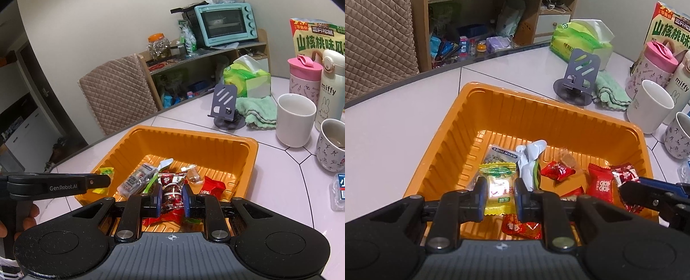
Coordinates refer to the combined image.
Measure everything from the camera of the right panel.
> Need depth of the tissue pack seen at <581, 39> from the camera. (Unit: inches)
18.0 in
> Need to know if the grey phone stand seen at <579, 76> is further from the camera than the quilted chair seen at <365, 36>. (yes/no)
no
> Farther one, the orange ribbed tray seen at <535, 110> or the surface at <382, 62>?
the surface at <382, 62>
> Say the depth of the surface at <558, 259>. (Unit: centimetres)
5.5 cm
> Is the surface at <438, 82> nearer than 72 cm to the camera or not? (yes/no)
yes
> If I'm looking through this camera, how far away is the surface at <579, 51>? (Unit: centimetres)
37.0 cm
